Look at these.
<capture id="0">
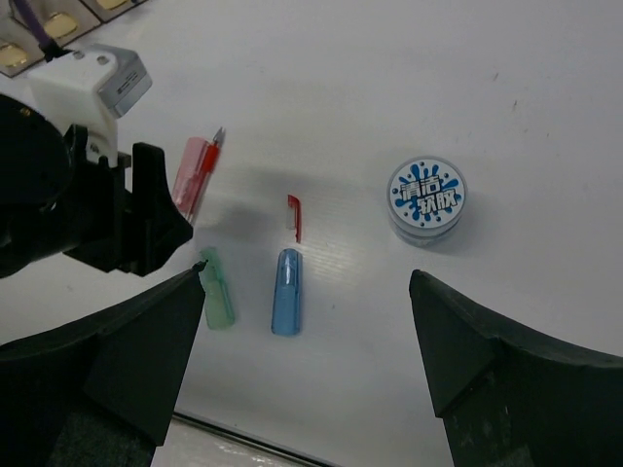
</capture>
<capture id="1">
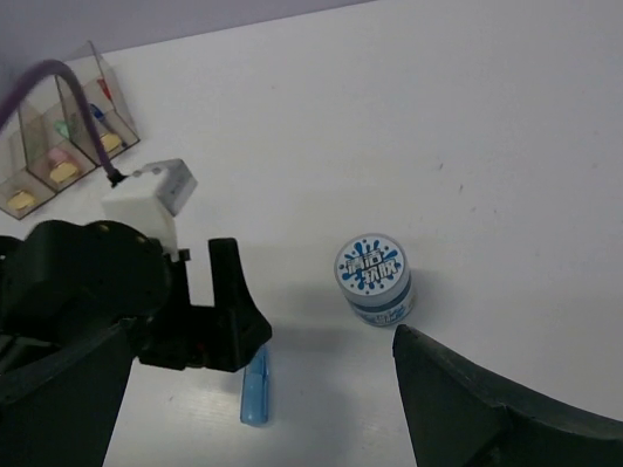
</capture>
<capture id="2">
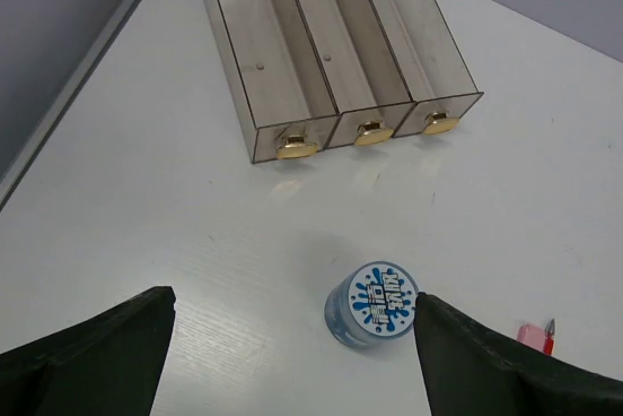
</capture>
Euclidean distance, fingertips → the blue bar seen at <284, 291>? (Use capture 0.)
Around 22.7 centimeters
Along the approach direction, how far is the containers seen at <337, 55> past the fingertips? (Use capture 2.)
Around 40.5 centimeters
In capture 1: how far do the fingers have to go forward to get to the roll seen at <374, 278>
Around 17.1 centimeters
